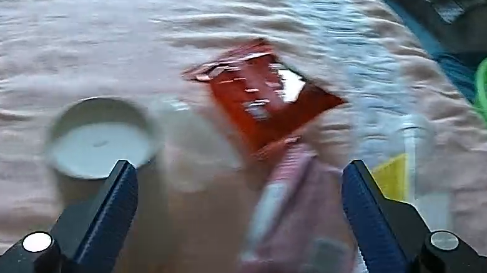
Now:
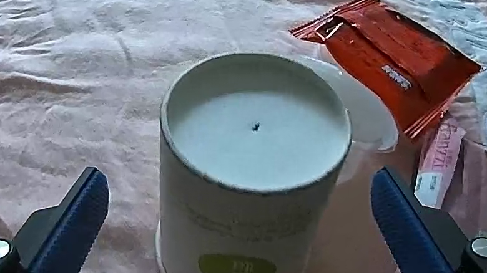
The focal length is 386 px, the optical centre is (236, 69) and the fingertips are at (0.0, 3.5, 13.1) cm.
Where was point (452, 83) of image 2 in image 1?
[308, 114]
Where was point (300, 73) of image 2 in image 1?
[135, 109]
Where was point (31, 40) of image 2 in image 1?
out of view
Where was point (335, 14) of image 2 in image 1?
[222, 58]
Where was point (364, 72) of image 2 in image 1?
[231, 106]
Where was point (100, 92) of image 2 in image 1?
[38, 120]
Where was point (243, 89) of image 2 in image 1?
[95, 121]
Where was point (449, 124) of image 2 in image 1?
[302, 148]
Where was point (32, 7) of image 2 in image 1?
out of view
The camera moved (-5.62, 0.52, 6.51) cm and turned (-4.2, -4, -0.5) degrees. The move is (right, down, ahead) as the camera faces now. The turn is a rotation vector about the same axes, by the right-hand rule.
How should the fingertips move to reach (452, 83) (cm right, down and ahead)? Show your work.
Match in image 1: (308, 114)
Lens distortion: too large to triangulate
Depth ≈ 19.8 cm
Right of the camera ≈ 12.5 cm
Down from the camera ≈ 0.8 cm
From the fingertips = (right, down, depth) - fingertips = (12.5, 0.8, 19.8) - (0.0, 3.5, 13.1) = (12.5, -2.7, 6.7) cm
Between the fingers? no
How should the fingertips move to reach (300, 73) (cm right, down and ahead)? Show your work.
Match in image 1: (135, 109)
Lens distortion: small
Corrected for the turn = (135, 109) rotated by (4.2, 4, 0.5) degrees = (164, 79)
Disparity in x = 164 - 300 = -136 px
Pixels from centre = 164 - 236 = -72 px
Depth = (focal length · move right - pixels from centre · move ahead) / disparity = (386 · (-5.62) - (-72) · 6.51) / (-136) = (-2169.32 - (-468.72)) / (-136) = -1700.6 / (-136) = 12.5 cm
Right of the camera = (x - centre x) · depth / focal length = (300 - 236) · 12.5 / 386 = 2.1 cm
Down from the camera = (y - centre y) · depth / focal length = (73 - 69) · 12.5 / 386 = 0.1 cm
From the fingertips = (right, down, depth) - fingertips = (2.1, 0.1, 12.5) - (0.0, 3.5, 13.1) = (2.1, -3.4, -0.6) cm
Between the fingers? no
